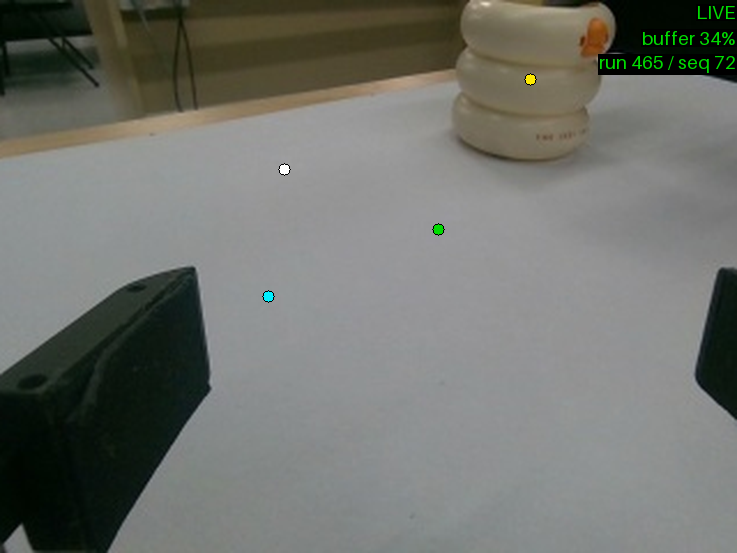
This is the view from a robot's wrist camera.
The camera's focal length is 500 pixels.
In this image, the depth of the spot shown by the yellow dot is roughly 31.7 cm.
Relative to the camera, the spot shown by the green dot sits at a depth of 27.6 cm.
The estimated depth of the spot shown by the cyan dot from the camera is 22.7 cm.
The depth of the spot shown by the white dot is 33.6 cm.
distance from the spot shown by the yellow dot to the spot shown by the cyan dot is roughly 22.2 cm
